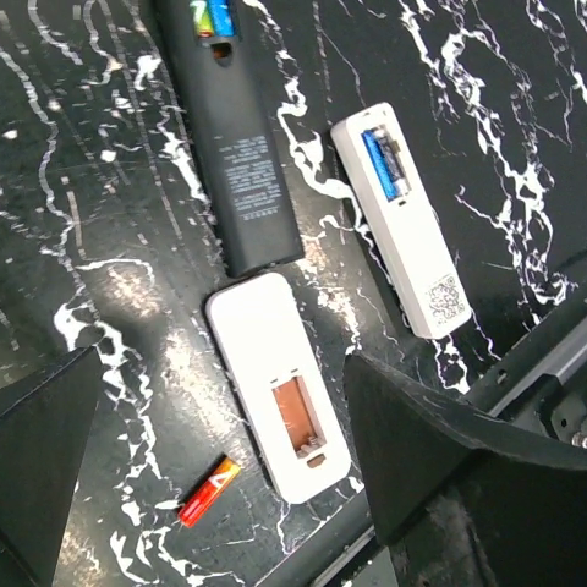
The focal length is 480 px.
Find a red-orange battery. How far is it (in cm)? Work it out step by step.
Location: (208, 491)
Endpoints: (182, 522), (233, 462)
Apparent size = sqrt((233 - 182)**2 + (522 - 462)**2) = 79 px
Physical size ~ 4.3 cm
Distance = focal length * physical size / apparent size = 480 * 4.3 / 79 = 26.1 cm
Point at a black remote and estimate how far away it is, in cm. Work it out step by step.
Location: (242, 160)
Endpoints: (192, 140), (267, 117)
Apparent size = sqrt((267 - 192)**2 + (140 - 117)**2) = 78 px
Physical size ~ 4.4 cm
Distance = focal length * physical size / apparent size = 480 * 4.4 / 78 = 27.1 cm
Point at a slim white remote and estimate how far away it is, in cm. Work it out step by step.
Location: (401, 214)
Endpoints: (358, 112), (447, 334)
Apparent size = sqrt((447 - 358)**2 + (334 - 112)**2) = 239 px
Physical size ~ 14.9 cm
Distance = focal length * physical size / apparent size = 480 * 14.9 / 239 = 29.9 cm
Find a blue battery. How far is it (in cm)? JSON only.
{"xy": [383, 165], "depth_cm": 28.9}
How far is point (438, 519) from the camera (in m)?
0.084
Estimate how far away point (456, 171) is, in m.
0.331
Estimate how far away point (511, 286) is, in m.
0.349
